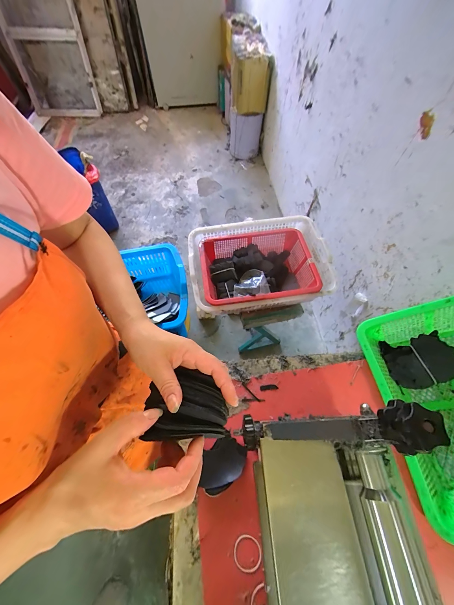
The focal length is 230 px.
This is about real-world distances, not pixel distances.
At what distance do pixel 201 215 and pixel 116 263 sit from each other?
157.8cm

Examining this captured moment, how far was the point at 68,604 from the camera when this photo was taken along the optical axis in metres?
0.82

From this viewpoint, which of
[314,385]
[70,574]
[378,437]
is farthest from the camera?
[70,574]

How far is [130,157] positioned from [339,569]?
259.0 centimetres

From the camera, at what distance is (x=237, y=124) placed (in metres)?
1.96

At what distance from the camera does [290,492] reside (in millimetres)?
283

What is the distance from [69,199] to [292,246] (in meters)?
0.81

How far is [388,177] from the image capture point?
2.301 ft

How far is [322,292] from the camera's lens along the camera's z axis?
0.75 meters

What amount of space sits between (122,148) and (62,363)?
254.9 centimetres

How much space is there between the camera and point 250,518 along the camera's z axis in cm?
41.0

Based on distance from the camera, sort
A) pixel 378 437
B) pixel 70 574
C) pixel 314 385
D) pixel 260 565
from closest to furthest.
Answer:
pixel 378 437 → pixel 260 565 → pixel 314 385 → pixel 70 574

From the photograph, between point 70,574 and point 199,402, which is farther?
point 70,574

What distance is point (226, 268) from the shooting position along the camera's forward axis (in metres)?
0.84

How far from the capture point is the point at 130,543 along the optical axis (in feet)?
2.99

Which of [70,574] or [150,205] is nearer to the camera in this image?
[70,574]

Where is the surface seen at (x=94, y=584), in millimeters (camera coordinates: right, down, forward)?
(-490, 1041, 848)

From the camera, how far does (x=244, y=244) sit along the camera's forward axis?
0.90 meters

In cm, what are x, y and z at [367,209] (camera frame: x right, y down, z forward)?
(49.1, -32.4, 80.3)

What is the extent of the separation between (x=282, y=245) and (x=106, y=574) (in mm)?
1422

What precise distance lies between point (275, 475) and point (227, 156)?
2.37 m

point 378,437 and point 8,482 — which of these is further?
point 378,437

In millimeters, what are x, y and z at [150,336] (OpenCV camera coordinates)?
(-87, 39, 261)
